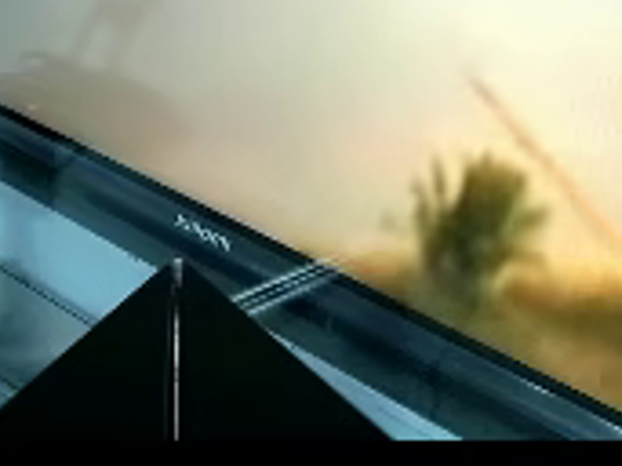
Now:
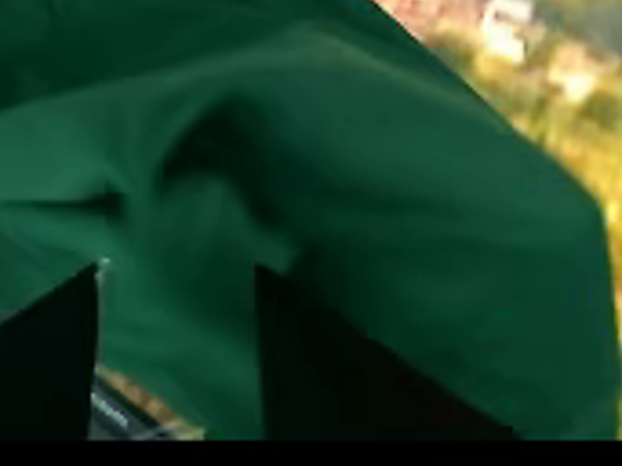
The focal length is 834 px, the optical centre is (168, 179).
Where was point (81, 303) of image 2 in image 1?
on the gripper
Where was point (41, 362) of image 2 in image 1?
on the gripper
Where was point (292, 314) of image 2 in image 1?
on the gripper
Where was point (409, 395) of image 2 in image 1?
on the gripper
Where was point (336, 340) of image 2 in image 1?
on the gripper
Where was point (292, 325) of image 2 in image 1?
on the gripper
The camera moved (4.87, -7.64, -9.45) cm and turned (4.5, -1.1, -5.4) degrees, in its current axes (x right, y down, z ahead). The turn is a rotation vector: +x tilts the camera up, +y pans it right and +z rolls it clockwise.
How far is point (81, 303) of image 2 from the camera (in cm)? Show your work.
Match in image 1: it moves with the camera, so can't triangulate
Estimated depth ≈ 18.0 cm
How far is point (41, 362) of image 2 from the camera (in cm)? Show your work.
Match in image 1: it moves with the camera, so can't triangulate
Estimated depth ≈ 15.2 cm
